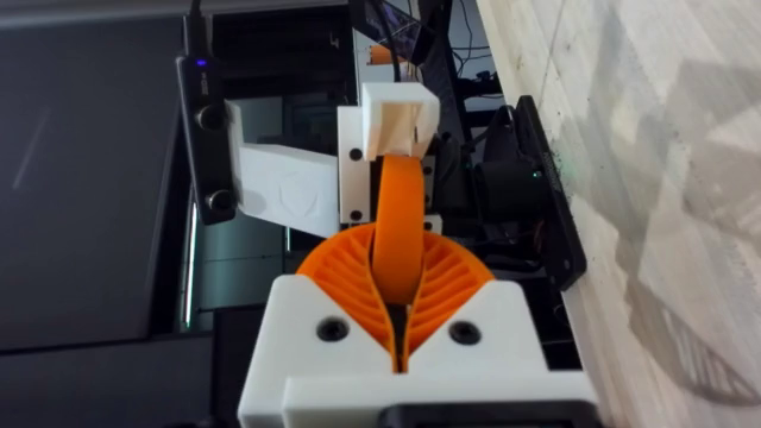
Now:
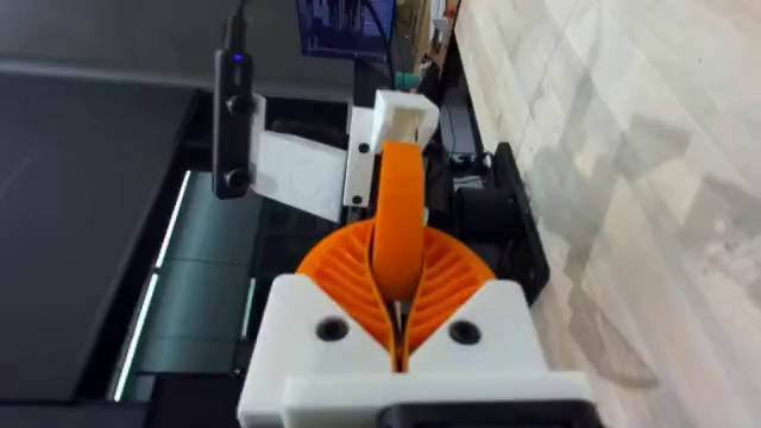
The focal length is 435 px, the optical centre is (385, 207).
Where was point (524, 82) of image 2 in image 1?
[547, 22]
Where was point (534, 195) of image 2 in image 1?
[565, 168]
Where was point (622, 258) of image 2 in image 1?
[673, 279]
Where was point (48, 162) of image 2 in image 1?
[63, 119]
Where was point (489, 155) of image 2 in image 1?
[510, 109]
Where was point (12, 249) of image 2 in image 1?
[56, 210]
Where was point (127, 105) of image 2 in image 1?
[124, 46]
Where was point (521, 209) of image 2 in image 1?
[551, 184]
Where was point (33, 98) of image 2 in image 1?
[30, 53]
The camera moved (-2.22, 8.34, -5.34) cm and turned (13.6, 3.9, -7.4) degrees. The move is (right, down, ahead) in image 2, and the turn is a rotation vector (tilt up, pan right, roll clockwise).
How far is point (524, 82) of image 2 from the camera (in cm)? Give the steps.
Match in image 1: (547, 22)
Lens distortion: small
Without the rotation = (547, 22) rotated by (-13.6, -3.9, 7.4) degrees = (519, 155)
Parallax in y = 155 - 82 = 73 px
Pixels from centre = 155 - 207 = -52 px
Depth = (focal length * move down - pixels from centre * move ahead) / parallax = (435 * 8.34 - (-52) * (-5.34)) / 73 = (3627.9 - 277.68) / 73 = 3350.22 / 73 = 45.9 cm
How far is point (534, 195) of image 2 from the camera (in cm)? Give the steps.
Match in image 1: (565, 168)
Lens distortion: small
Without the rotation = (565, 168) rotated by (-13.6, -3.9, 7.4) degrees = (530, 293)
Parallax in y = 293 - 195 = 98 px
Pixels from centre = 293 - 207 = 86 px
Depth = (focal length * move down - pixels from centre * move ahead) / parallax = (435 * 8.34 - 86 * (-5.34)) / 98 = (3627.9 - (-459.24)) / 98 = 4087.14 / 98 = 41.7 cm
